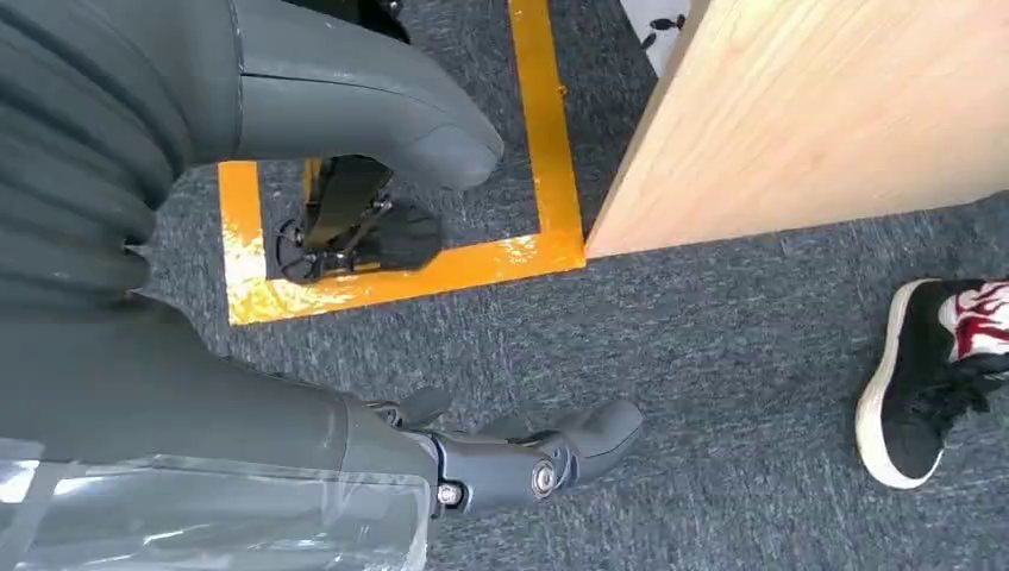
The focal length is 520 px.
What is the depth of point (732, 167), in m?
0.46
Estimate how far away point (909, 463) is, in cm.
64.5
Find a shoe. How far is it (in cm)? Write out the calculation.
Position in the image: (944, 365)
Edge pixels: (902, 488), (970, 281)
Apparent size = √((970 − 902)² + (488 − 281)²) = 218 px
True size ≈ 27.5 cm
Distance = focal length × true size / apparent size = 520 × 27.5 / 218 = 65.6 cm
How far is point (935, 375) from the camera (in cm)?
62.5
